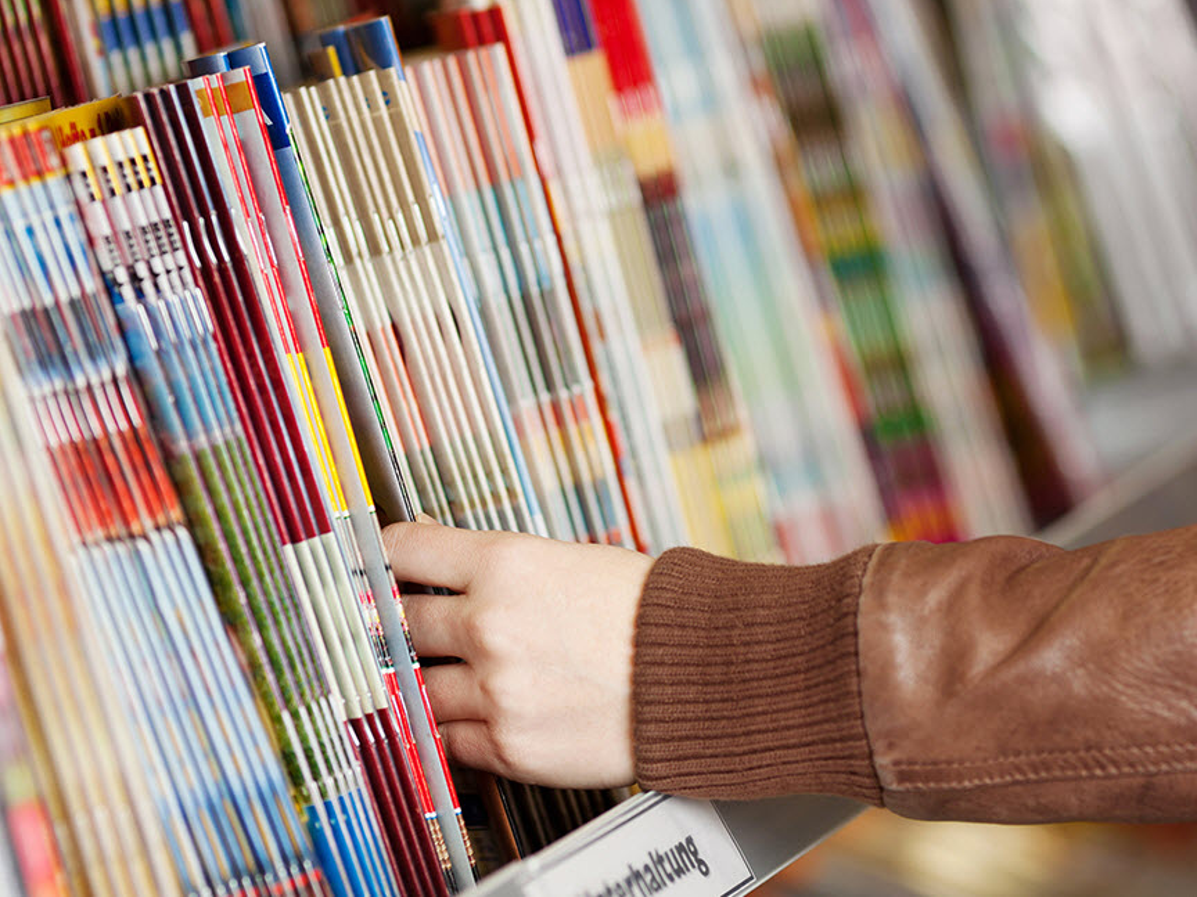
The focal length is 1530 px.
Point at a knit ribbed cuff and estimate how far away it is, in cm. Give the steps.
Pixel: (750, 678)
Opposite edges: (697, 550), (793, 793)
Span in the image = √((793 − 697)² + (793 − 550)²) = 261 px
True span ≈ 9.2 cm
Depth = focal length × true span ÷ span in the image = 1530 × 9.2 ÷ 261 = 53.9 cm
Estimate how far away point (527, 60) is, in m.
0.61
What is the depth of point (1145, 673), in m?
0.52
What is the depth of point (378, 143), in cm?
55.3
